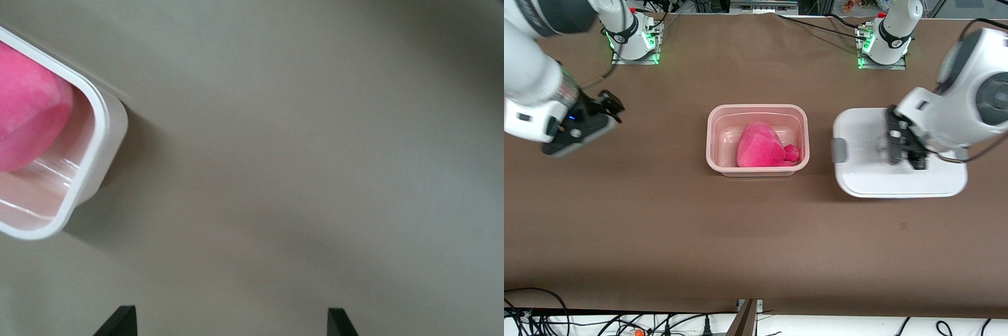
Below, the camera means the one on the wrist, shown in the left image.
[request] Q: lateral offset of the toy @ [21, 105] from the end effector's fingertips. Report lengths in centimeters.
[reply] About 30.3 cm to the left, I think.
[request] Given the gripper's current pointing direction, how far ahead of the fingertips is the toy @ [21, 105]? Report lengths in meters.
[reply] 0.289 m in the pointing direction.
